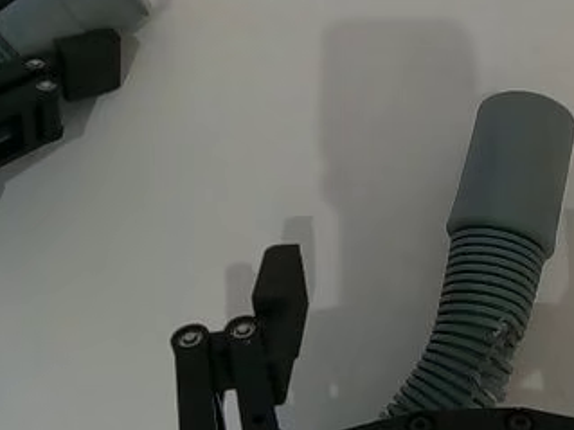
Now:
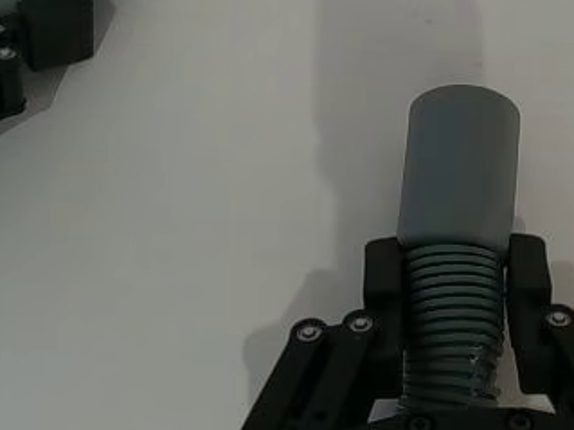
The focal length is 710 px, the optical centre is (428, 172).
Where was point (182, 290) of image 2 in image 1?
[211, 296]
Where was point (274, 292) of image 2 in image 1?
hidden
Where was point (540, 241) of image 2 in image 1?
moved
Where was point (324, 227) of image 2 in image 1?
[339, 234]
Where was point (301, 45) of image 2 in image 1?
[311, 71]
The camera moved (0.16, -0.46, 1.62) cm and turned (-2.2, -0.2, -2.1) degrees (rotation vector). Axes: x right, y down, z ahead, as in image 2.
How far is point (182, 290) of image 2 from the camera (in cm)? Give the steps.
In image 1: (211, 296)
Lens distortion: small
With the camera's turn undone = (211, 296) rotated by (2.2, 0.2, 2.1) degrees = (211, 260)
Disparity in y = 260 - 290 = -30 px
Pixels from centre = 260 - 172 = 88 px
Depth = (focal length · move down - pixels from centre · move ahead) / disparity = (710 · (-0.46) - 88 · 1.62) / (-30) = (-326.6 - 142.56) / (-30) = -469.16 / (-30) = 15.6 cm
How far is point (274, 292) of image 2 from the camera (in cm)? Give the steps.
In image 1: hidden, so can't triangulate
Depth by eye ≈ 15.8 cm
